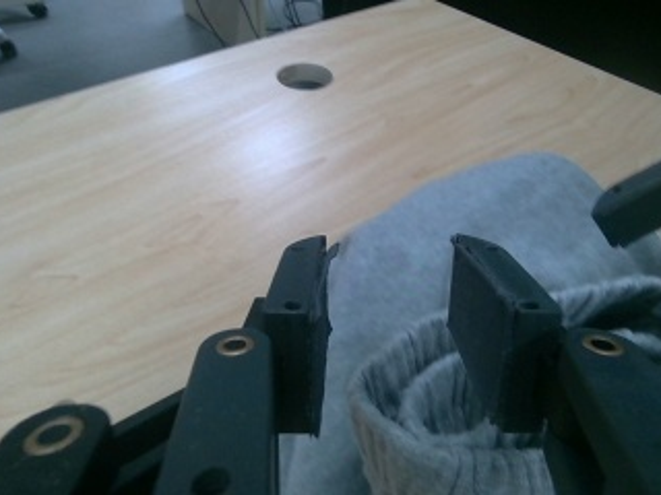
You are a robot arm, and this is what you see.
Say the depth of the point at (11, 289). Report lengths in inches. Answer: ~9.2 inches
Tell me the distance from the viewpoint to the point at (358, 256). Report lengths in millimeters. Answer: ~186 millimeters
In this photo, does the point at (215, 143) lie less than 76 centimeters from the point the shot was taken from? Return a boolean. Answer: True
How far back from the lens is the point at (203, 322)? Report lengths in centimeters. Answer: ~22.4 centimeters
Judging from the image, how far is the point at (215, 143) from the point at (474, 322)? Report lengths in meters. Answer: ~0.275 meters
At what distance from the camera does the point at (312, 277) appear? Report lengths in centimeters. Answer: ~8.7 centimeters
